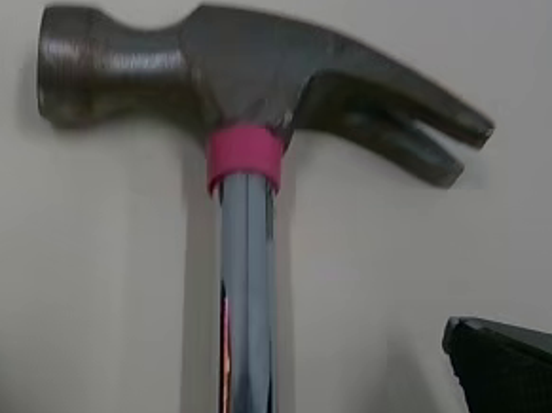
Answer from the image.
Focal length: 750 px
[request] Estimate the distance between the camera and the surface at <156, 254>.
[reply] 0.124m
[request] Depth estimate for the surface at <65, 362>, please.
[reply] 0.111m
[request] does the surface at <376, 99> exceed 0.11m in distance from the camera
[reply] yes
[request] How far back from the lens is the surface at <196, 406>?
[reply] 0.113m
